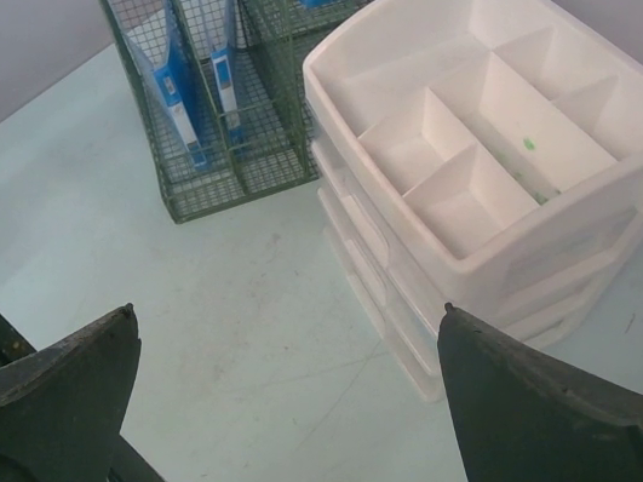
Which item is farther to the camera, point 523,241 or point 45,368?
point 523,241

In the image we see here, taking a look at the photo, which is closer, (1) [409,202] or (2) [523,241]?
(2) [523,241]

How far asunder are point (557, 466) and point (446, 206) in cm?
27.6

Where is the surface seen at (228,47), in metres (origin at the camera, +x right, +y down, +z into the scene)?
(-0.103, -0.212, 0.573)

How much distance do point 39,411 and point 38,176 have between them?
2.362 feet

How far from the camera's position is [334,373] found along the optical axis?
510 millimetres

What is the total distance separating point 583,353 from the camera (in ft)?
1.657

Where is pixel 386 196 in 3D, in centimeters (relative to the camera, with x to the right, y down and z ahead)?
(4.2, -2.9, 34.6)

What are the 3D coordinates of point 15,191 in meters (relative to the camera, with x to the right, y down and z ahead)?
(-0.420, -0.067, 0.693)

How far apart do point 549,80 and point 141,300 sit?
451 millimetres

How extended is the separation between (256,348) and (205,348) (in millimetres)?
54

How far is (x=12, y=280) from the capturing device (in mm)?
607

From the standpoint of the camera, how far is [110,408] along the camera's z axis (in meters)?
0.120

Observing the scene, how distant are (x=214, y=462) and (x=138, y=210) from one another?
0.334m

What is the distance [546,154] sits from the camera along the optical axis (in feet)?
1.156

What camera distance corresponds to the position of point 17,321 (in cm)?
57.3

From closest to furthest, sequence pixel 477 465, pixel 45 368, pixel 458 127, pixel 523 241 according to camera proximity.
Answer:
pixel 45 368, pixel 477 465, pixel 523 241, pixel 458 127

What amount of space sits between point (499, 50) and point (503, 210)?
0.121m

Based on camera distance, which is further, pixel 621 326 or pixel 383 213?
pixel 621 326

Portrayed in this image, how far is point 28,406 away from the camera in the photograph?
82 mm

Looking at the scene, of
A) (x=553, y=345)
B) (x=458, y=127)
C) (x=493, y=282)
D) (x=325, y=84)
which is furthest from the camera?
(x=553, y=345)

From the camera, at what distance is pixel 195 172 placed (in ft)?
2.233

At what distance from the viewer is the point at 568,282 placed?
1.270 feet
